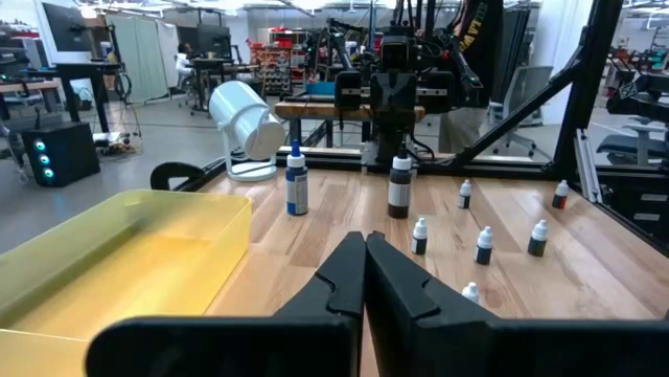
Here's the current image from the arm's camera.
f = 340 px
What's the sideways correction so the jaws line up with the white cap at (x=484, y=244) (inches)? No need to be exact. Right: 7 in.
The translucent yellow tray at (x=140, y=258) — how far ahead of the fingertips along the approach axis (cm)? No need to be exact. Approximately 28 cm.
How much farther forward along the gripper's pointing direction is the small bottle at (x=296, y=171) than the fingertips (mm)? Approximately 413 mm.
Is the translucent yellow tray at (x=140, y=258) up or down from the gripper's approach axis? Down.
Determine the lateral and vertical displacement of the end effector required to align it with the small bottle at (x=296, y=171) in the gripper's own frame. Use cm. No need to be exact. Left: 8 cm, down: 10 cm.
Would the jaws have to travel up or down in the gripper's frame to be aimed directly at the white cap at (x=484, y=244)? Down.
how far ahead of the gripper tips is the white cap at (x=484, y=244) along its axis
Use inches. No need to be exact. Approximately 11 in.
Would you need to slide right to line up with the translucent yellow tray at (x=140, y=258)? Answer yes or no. No.
